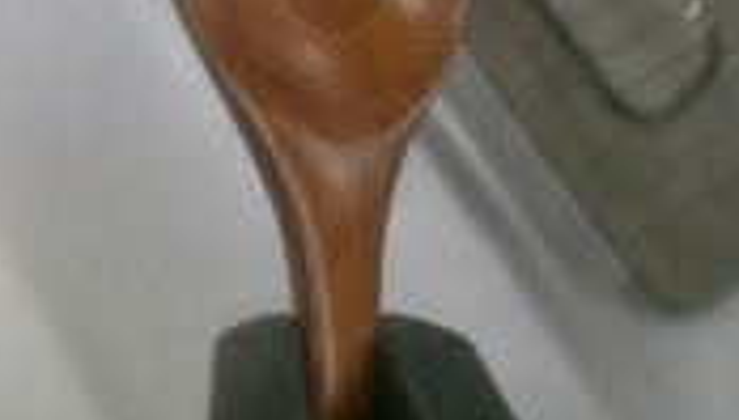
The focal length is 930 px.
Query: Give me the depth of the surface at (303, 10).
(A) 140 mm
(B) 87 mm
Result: B
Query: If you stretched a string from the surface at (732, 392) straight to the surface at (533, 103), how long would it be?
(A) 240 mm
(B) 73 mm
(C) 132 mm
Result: B
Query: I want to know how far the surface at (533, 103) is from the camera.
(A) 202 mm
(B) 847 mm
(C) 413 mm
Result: A
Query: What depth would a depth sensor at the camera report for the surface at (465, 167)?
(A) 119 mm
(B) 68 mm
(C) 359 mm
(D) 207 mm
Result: D
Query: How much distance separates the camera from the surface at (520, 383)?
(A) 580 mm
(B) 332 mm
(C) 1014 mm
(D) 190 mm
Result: D
